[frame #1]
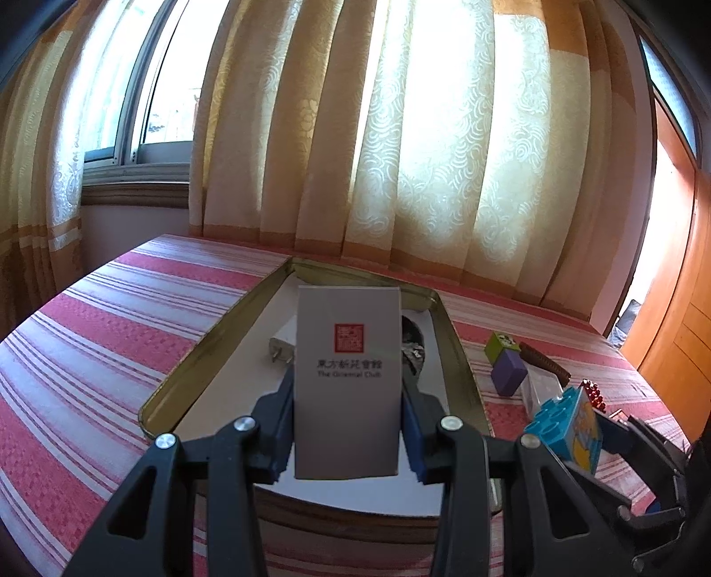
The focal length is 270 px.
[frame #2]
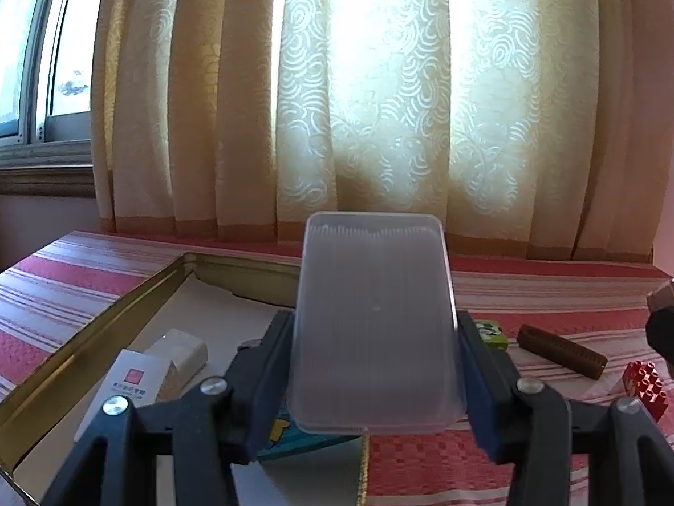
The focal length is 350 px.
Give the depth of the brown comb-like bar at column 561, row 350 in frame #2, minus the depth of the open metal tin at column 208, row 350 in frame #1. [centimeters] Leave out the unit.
10.9
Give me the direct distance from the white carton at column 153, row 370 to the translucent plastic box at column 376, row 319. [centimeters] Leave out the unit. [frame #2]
15.2
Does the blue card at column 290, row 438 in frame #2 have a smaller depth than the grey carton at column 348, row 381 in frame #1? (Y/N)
N
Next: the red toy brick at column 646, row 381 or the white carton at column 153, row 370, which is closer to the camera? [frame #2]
white carton
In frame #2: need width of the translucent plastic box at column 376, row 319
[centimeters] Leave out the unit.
5.1
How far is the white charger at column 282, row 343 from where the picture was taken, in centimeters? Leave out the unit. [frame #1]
22.1
